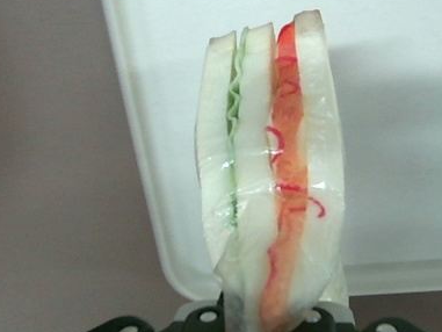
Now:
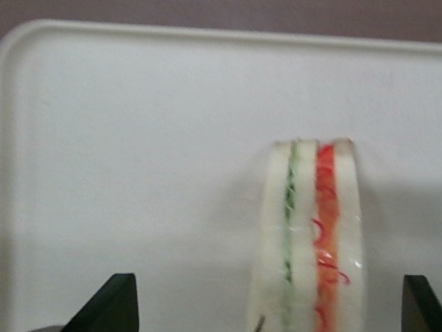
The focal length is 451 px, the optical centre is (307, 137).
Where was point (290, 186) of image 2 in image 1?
moved
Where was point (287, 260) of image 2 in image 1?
moved
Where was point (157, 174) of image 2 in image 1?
hidden
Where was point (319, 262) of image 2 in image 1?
moved
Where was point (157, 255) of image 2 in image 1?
hidden
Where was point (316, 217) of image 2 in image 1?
moved
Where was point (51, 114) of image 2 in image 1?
[160, 6]
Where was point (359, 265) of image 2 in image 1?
moved
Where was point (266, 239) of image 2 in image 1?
moved
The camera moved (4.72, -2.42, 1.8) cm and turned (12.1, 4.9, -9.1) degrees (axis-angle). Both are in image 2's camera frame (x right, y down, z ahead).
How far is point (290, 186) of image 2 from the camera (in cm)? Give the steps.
Same point in image 1: it moved, so can't triangulate
Depth ≈ 24.0 cm
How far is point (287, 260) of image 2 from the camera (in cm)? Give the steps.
Same point in image 1: it moved, so can't triangulate
Depth ≈ 21.6 cm
